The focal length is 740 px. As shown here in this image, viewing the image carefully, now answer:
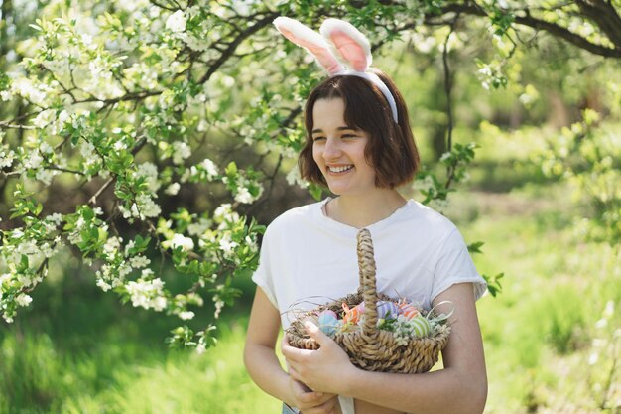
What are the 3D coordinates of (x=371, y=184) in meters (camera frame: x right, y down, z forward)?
(0.17, -0.06, 2.01)

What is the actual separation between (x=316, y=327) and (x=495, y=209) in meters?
10.0

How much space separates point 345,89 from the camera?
6.36 feet

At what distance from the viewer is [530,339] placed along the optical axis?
4.57m

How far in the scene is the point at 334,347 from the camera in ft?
5.51

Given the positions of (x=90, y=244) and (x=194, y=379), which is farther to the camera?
(x=194, y=379)

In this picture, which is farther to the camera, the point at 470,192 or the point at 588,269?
the point at 470,192

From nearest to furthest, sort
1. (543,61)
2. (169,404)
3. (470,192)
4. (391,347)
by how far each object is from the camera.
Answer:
(391,347) → (169,404) → (543,61) → (470,192)

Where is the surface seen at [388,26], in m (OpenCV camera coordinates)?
(0.29, -0.68, 2.79)

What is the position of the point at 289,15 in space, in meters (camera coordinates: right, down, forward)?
(-0.08, -0.72, 2.79)

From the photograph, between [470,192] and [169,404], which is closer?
[169,404]

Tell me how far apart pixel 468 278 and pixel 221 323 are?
366 cm

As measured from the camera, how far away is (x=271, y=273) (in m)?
2.12

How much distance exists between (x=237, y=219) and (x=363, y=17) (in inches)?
32.2

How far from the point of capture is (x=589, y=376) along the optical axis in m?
3.67

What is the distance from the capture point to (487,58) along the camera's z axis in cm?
684

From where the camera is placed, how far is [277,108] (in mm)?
2852

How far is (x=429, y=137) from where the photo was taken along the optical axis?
14922mm

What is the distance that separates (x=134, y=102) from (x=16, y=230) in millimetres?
842

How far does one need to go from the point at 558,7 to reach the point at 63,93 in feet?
5.85

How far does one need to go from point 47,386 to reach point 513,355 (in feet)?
8.85

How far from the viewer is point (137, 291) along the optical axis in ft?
8.01

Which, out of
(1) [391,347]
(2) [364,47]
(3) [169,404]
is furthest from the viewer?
(3) [169,404]
